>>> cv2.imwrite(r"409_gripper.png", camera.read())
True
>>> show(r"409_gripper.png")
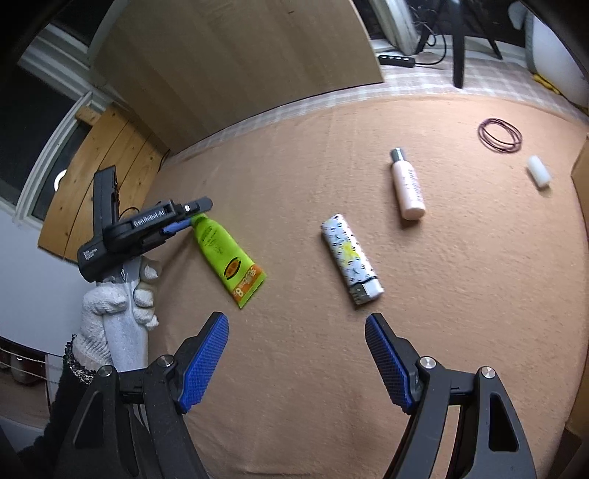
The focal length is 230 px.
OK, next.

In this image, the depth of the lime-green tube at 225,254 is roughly 10.1 inches.
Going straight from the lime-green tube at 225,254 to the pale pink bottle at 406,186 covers 8.1 inches.
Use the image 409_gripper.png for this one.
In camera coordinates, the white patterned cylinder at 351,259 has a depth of 7.2 inches.
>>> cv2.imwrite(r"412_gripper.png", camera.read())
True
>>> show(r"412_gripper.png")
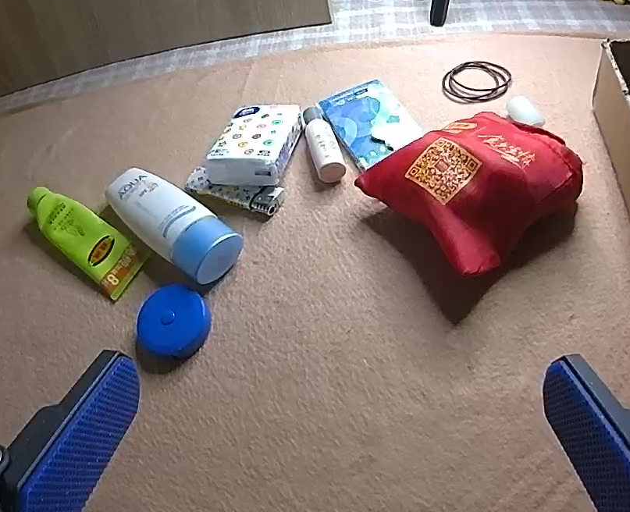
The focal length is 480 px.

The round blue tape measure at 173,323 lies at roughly 11.5 inches from the camera.
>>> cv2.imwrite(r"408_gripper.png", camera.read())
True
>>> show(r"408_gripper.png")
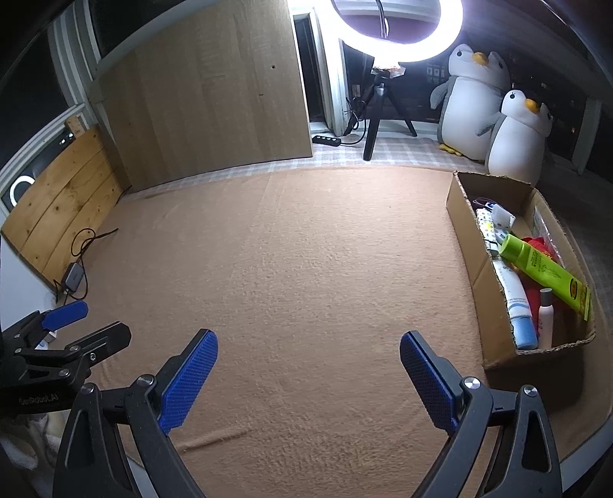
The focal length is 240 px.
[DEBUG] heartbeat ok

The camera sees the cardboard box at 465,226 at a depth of 9.7 inches.
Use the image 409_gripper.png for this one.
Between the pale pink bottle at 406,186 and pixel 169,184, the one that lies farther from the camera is pixel 169,184.
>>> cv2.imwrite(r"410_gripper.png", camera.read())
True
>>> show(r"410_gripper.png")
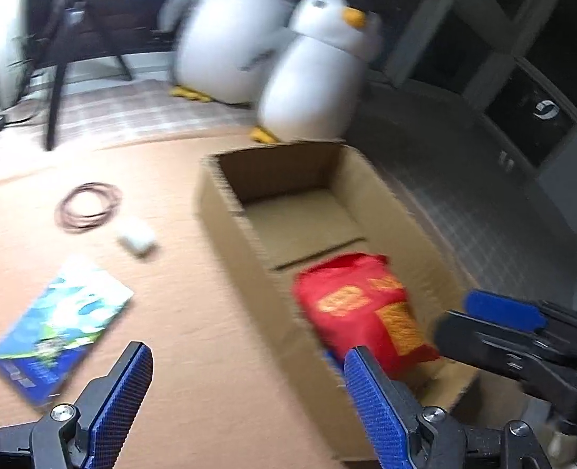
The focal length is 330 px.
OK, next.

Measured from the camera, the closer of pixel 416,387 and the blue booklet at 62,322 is the blue booklet at 62,322.
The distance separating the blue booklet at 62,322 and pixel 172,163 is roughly 7.8 inches.
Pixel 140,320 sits 8.3 inches from the camera.
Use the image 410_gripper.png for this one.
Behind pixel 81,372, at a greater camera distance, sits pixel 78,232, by 2.4 inches.
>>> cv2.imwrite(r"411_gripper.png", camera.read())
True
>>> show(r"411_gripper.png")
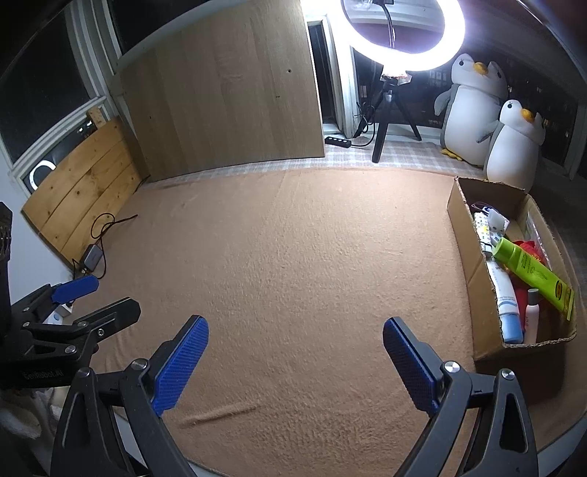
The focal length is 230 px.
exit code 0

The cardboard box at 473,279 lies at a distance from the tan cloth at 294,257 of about 9.5 inches.
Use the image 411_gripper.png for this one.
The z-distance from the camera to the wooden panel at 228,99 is 16.2 inches.
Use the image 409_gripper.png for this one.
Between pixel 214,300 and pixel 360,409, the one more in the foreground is pixel 360,409.
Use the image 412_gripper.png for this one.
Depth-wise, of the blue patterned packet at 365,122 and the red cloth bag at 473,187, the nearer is the red cloth bag.
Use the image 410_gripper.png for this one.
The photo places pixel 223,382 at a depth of 8.1 inches.
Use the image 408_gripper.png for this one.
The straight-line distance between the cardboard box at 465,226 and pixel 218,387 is 13.6 inches.
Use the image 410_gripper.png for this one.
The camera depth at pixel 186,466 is 6.3 inches.
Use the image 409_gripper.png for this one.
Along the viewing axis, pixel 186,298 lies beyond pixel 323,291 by 3.7 inches.
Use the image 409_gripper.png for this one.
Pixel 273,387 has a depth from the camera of 7.5 inches.
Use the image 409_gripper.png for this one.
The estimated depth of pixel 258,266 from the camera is 9.5 inches.
